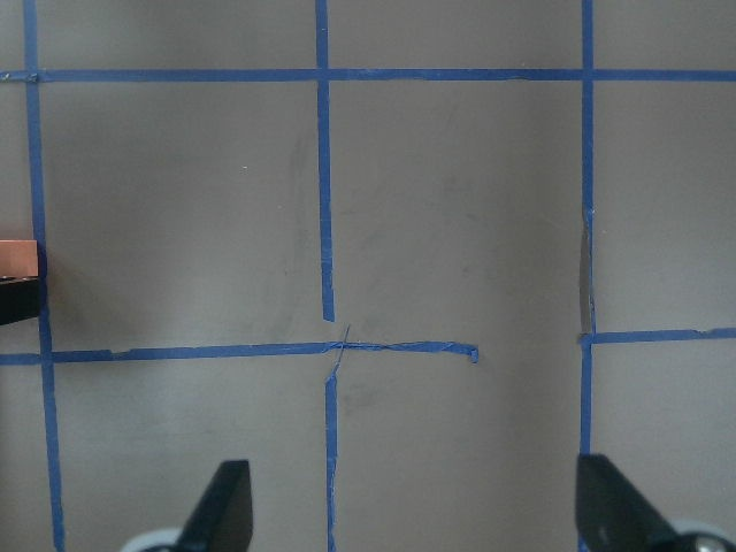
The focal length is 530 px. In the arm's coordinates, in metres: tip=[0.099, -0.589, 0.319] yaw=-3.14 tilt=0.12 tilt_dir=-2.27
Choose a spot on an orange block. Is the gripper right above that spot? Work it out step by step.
Orange block: pixel (18, 253)
Where the gripper would land: (358, 339)
Gap right in the image ≈ -0.286 m
Gap up in the image ≈ 0.081 m
Image right, in the arm's axes = (cos(yaw), sin(yaw)) = (cos(-3.14), sin(-3.14)) = (-1.000, -0.002)
Image up, in the arm's axes = (-sin(yaw), cos(yaw)) = (0.002, -1.000)
Move = gap right · image right + gap up · image up = -0.286 · (-1.000, -0.002) + 0.081 · (0.002, -1.000) = (0.286, -0.080) m
New position = tip + move = (0.099, -0.589) + (0.286, -0.080) = (0.385, -0.669) m
Distance to move = √(0.286² + (-0.080)²) = 0.297 m
Lined up (within 0.02 m)? 0.297 ≥ 0.02, so no
